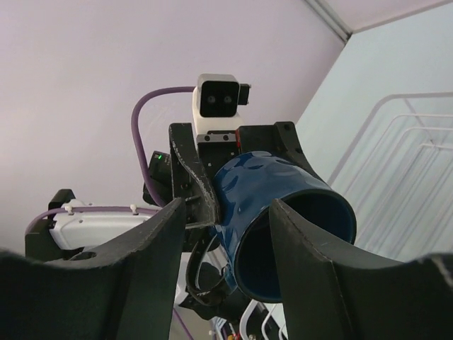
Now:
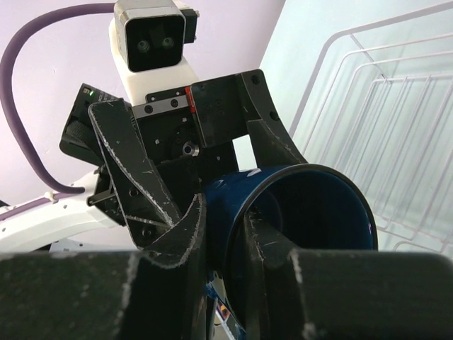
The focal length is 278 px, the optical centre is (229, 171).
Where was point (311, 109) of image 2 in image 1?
[353, 160]
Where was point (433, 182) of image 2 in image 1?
out of view
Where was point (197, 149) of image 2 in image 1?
hidden
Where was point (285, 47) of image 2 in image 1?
[336, 97]
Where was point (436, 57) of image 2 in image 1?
out of view
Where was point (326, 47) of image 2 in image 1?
[378, 107]
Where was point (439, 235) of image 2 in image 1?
out of view
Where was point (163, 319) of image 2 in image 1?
on the gripper
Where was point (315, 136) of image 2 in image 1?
[353, 187]
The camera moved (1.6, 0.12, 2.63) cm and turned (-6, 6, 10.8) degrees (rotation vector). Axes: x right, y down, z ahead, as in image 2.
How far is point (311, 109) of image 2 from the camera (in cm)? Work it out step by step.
In image 1: (353, 160)
Lens distortion: small
Corrected for the turn = (353, 160) rotated by (6, -6, -10.8) degrees = (314, 112)
Parallax in x = 314 - 311 = 3 px, too small to triangulate
Depth ≈ 53.6 cm
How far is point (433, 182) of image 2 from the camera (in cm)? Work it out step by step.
In image 1: out of view, so can't triangulate
Depth ≈ 32.1 cm
